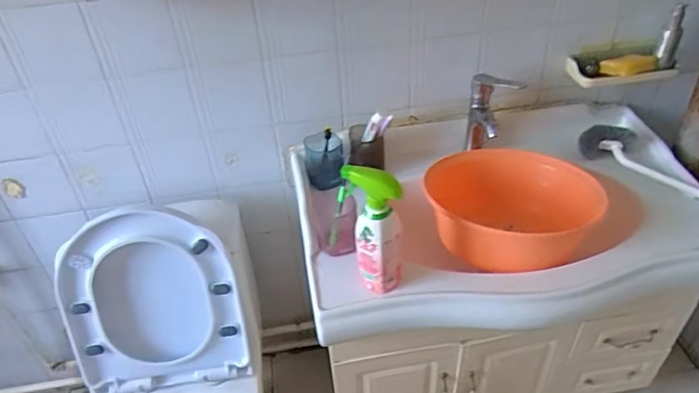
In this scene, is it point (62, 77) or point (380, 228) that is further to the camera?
point (62, 77)

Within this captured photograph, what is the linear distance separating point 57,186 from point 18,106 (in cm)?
19.0

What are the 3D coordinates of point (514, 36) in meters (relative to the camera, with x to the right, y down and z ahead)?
(0.365, -0.353, 1.164)

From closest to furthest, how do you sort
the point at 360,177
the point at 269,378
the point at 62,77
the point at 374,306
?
the point at 360,177 < the point at 374,306 < the point at 62,77 < the point at 269,378

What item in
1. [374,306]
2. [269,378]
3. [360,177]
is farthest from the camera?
[269,378]

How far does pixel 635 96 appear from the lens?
4.158 feet

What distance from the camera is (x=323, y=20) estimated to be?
97.3 cm

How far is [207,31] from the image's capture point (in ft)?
3.124

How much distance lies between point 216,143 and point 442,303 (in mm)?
581

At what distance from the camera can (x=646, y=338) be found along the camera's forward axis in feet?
3.678

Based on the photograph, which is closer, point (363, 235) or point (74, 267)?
point (363, 235)

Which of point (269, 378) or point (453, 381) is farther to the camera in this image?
point (269, 378)

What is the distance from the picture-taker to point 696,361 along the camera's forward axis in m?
1.483

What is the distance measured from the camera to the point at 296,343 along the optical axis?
1532 mm

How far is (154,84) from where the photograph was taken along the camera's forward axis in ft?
3.321

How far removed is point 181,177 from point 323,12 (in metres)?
0.476

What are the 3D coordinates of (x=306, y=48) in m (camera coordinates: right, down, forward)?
(-0.083, -0.287, 1.020)

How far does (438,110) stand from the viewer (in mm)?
1170

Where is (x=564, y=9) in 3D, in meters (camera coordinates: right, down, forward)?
(0.458, -0.399, 1.120)

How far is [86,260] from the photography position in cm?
96.4

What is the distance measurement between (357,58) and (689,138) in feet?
2.403

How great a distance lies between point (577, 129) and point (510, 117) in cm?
17.4

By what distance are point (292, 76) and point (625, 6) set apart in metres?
0.744
